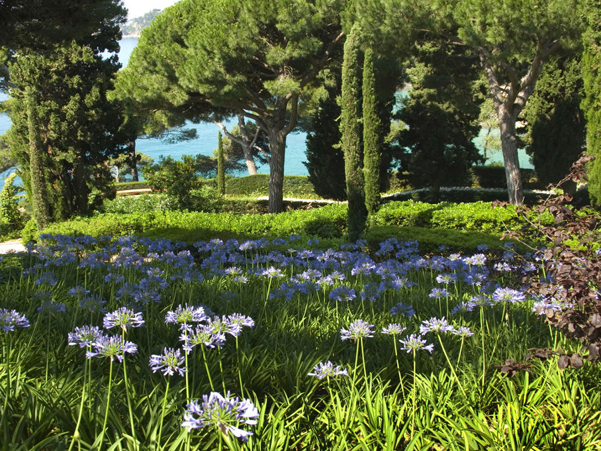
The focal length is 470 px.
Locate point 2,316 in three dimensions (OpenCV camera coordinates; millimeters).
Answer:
(-1239, 378, 1954)

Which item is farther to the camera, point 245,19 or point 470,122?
point 470,122

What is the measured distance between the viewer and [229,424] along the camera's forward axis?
1.41 meters

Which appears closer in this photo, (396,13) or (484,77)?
(396,13)

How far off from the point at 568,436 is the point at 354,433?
3.08 ft

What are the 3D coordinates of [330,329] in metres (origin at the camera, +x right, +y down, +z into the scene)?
(0.20, 0.69, 3.12)

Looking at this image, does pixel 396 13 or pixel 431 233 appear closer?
pixel 431 233

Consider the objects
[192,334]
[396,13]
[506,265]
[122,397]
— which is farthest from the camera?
[396,13]

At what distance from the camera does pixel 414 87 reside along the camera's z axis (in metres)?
18.1

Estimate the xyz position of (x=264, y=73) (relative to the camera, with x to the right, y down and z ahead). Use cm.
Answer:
(-129, -543, 1685)

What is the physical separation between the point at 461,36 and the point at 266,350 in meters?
11.2

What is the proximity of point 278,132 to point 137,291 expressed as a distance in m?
15.2

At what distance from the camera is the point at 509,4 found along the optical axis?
10.7 metres

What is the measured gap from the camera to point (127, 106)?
15946mm

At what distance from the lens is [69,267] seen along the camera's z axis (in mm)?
4656

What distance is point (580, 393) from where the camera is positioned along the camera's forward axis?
2.41m

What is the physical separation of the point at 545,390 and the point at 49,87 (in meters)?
15.8

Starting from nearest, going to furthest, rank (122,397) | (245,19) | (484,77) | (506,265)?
1. (122,397)
2. (506,265)
3. (245,19)
4. (484,77)

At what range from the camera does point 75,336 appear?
1761 millimetres

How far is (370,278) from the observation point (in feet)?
14.7

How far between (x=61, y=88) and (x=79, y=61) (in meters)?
1.57

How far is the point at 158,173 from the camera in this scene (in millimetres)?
13771

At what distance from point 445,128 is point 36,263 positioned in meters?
15.3
